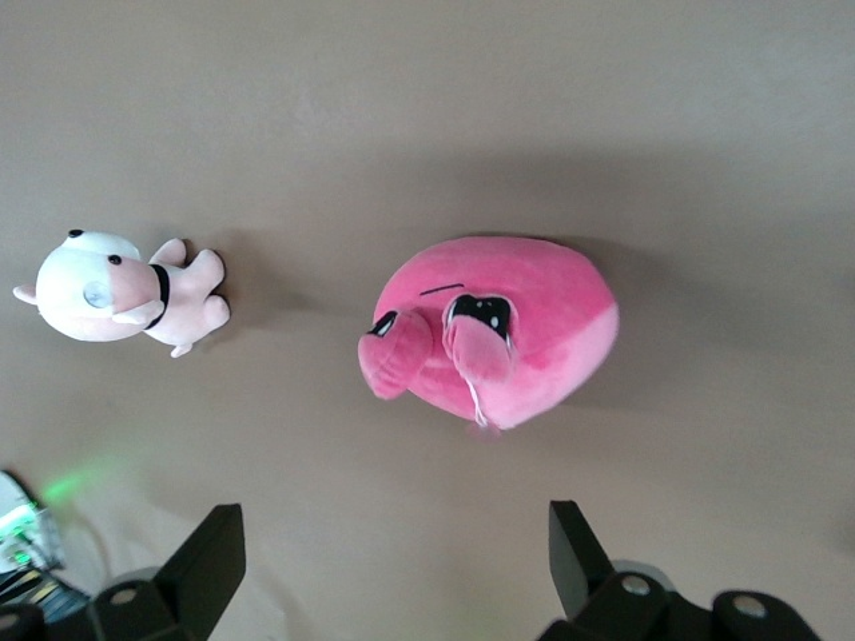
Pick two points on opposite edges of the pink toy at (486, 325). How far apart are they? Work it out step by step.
True size ≈ 16.7 cm
Edge pixels: (381, 295), (602, 360)
Apparent size = √((602 − 381)² + (360 − 295)²) = 230 px
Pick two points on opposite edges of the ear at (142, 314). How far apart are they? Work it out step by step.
True size ≈ 3.9 cm
Edge pixels: (122, 322), (163, 307)
Apparent size = √((163 − 122)² + (322 − 307)²) = 44 px
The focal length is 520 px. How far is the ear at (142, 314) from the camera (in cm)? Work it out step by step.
Depth = focal length × true size ÷ apparent size = 520 × 3.9 ÷ 44 = 46.1 cm
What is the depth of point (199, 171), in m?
0.578
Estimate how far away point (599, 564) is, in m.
0.115
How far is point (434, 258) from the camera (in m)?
0.380
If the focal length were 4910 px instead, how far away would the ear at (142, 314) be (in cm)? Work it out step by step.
Depth = focal length × true size ÷ apparent size = 4910 × 3.9 ÷ 44 = 435.2 cm
